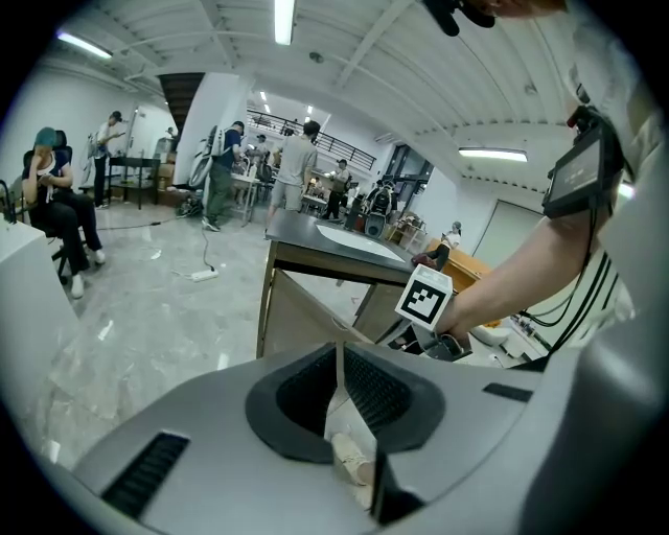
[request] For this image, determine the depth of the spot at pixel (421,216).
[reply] 463.3 centimeters
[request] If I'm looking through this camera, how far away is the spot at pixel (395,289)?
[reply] 63.1 centimeters
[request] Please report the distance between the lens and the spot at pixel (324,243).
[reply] 48.7 centimeters
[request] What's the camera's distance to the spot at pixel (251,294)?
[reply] 119.0 centimeters
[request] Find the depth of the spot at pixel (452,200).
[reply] 374.4 centimeters
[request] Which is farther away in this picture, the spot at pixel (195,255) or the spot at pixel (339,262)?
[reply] The spot at pixel (195,255)
